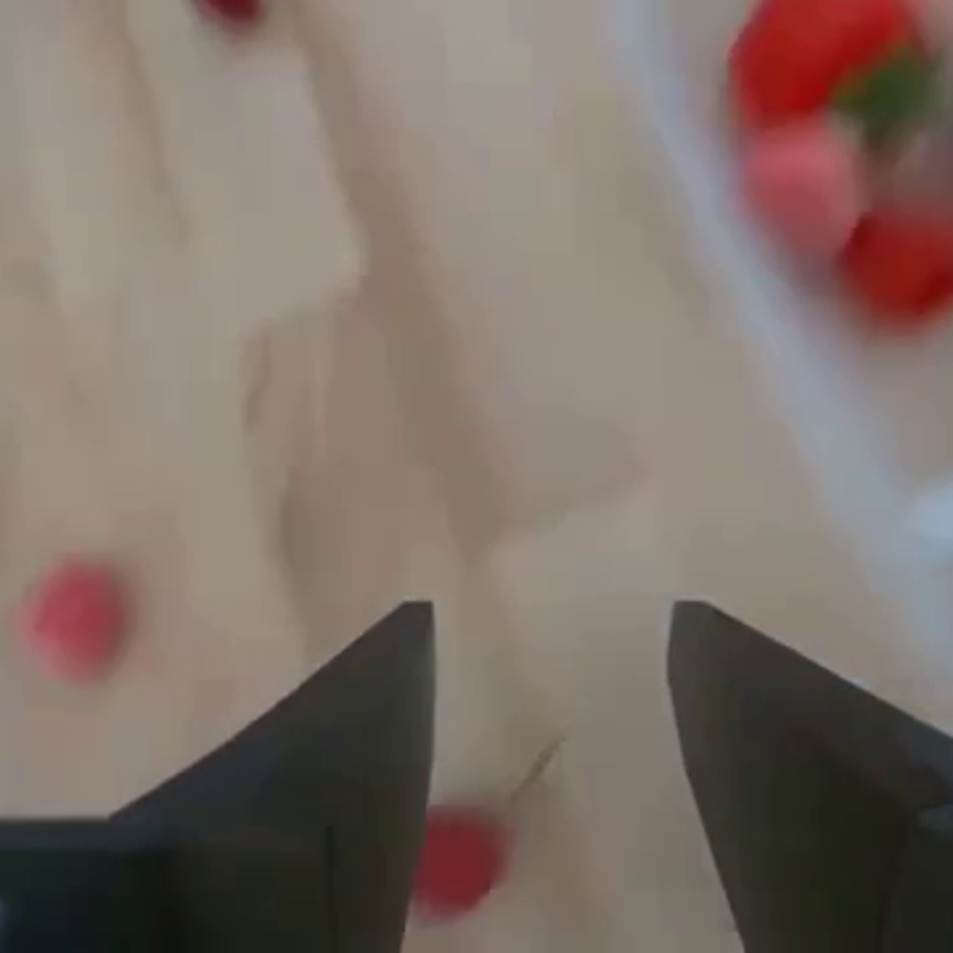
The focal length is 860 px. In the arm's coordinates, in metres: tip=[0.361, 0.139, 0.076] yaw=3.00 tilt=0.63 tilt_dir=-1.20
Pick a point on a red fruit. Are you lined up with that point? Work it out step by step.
Red fruit: at (811, 41)
Going straight down, the gripper lands at: (662, 634)
Gap right in the picture ≈ 0.038 m
Gap up in the picture ≈ 0.111 m
Picture right, in the arm's axes = (cos(yaw), sin(yaw)) = (cos(3.00), sin(3.00)) = (-0.990, 0.141)
Picture up, in the arm's axes = (-sin(yaw), cos(yaw)) = (-0.141, -0.990)
Move = gap right × picture right + gap up × picture up = 0.038 × (-0.990, 0.141) + 0.111 × (-0.141, -0.990) = (-0.053, -0.105) m
New position = tip + move = (0.361, 0.139) + (-0.053, -0.105) = (0.308, 0.034) m
Length of the move = √((-0.053)² + (-0.105)²) = 0.118 m
Lined up (within 0.02 m)? 0.118 ≥ 0.02, so no
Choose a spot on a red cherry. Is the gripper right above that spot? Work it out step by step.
Red cherry: at (75, 610)
Going straight down, the gripper lands at: (662, 634)
Gap right in the picture ≈ -0.147 m
Gap up in the picture ≈ 0.006 m
Picture right, in the arm's axes = (cos(yaw), sin(yaw)) = (cos(3.00), sin(3.00)) = (-0.990, 0.141)
Picture up, in the arm's axes = (-sin(yaw), cos(yaw)) = (-0.141, -0.990)
Move = gap right × picture right + gap up × picture up = -0.147 × (-0.990, 0.141) + 0.006 × (-0.141, -0.990) = (0.145, -0.027) m
New position = tip + move = (0.361, 0.139) + (0.145, -0.027) = (0.506, 0.112) m
Length of the move = √(0.145² + (-0.027)²) = 0.147 m
Lined up (within 0.02 m)? 0.147 ≥ 0.02, so no
